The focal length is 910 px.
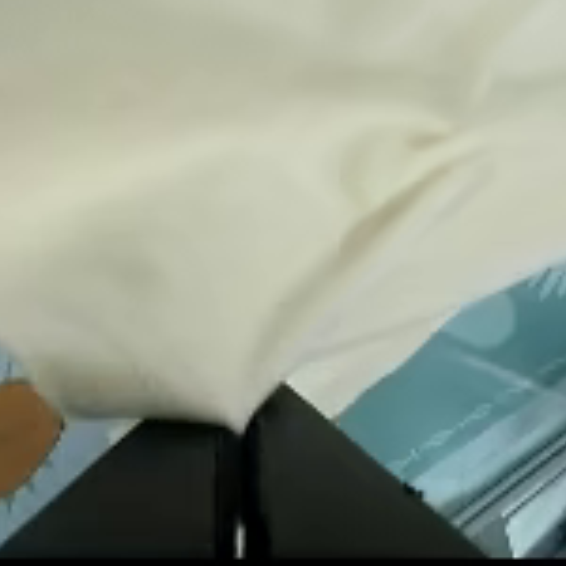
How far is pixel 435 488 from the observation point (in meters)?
0.47

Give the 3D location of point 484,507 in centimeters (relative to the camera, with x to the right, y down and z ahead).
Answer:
(11.4, 12.8, 52.3)

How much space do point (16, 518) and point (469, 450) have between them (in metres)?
0.28

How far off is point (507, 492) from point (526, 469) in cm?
1.8

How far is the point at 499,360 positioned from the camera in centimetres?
44.8

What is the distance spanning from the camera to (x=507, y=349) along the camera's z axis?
446 mm

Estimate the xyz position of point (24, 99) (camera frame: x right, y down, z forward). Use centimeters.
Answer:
(-5.6, -4.0, 19.5)

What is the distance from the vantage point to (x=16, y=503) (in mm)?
252

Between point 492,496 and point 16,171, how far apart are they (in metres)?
0.40

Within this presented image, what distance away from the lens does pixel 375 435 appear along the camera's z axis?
391mm

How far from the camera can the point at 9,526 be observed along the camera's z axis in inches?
10.02

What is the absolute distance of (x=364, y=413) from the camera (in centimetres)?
37.4

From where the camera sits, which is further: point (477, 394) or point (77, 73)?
point (477, 394)

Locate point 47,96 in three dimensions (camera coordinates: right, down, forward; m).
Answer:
(-0.052, -0.041, 0.198)

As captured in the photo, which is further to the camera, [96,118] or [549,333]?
[549,333]

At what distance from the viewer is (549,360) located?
1.618 feet

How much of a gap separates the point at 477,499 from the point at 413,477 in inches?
3.61

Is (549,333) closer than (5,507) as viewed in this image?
No

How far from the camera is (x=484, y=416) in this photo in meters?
0.47

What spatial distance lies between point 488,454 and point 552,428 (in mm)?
74
